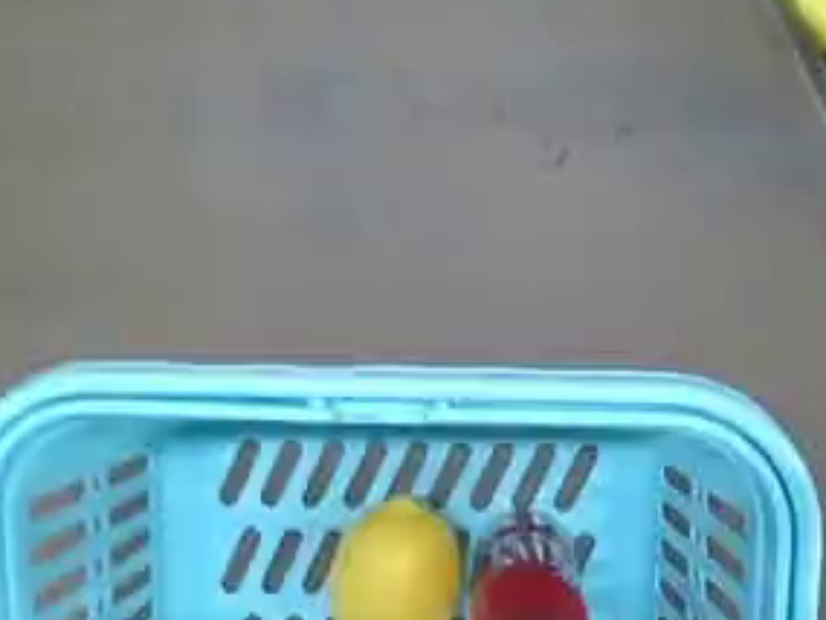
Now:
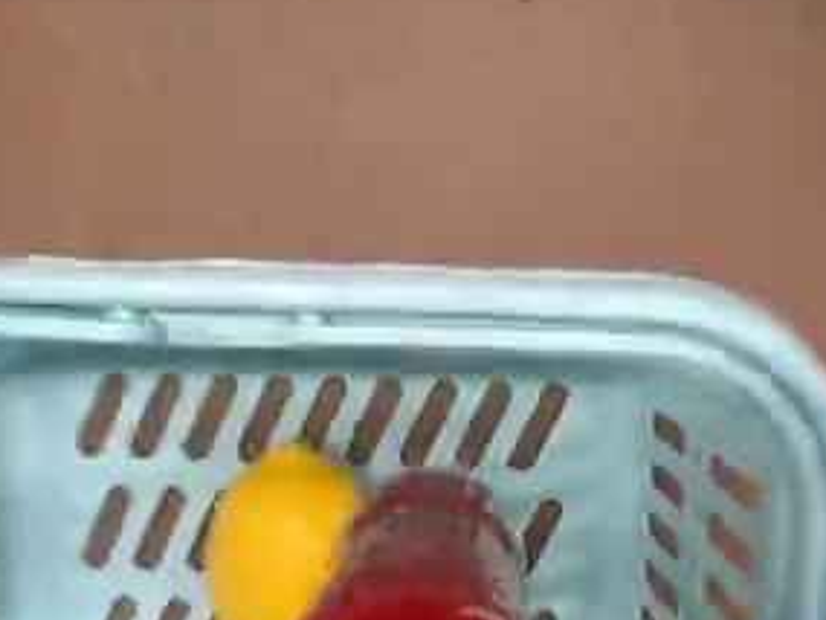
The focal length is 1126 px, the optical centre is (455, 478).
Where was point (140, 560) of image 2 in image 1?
[266, 585]
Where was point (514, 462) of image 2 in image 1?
[558, 504]
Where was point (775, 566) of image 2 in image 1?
[757, 572]
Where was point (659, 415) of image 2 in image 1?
[668, 468]
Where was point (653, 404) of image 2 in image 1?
[664, 460]
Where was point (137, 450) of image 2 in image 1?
[265, 500]
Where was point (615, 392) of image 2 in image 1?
[634, 452]
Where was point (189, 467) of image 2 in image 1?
[306, 513]
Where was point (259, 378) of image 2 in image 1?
[361, 444]
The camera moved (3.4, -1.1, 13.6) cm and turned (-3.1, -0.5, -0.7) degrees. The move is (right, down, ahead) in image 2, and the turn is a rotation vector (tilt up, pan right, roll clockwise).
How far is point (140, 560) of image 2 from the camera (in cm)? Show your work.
In image 1: (266, 585)
Lens distortion: small
Without the rotation = (266, 585) rotated by (3.1, 0.5, 0.7) degrees = (276, 521)
Parallax in x = 276 - 140 = 136 px
Pixels from centre = 276 - 455 = -179 px
Depth = (focal length * move right - pixels from centre * move ahead) / parallax = (1126 * 3.4 - (-179) * 13.6) / 136 = (3828.4 - (-2434.4)) / 136 = 6262.8 / 136 = 46.1 cm
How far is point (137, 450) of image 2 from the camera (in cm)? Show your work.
In image 1: (265, 500)
Lens distortion: small
Without the rotation = (265, 500) rotated by (3.1, 0.5, 0.7) degrees = (275, 437)
Parallax in x = 275 - 137 = 138 px
Pixels from centre = 275 - 455 = -180 px
Depth = (focal length * move right - pixels from centre * move ahead) / parallax = (1126 * 3.4 - (-180) * 13.6) / 138 = (3828.4 - (-2448)) / 138 = 6276.4 / 138 = 45.5 cm
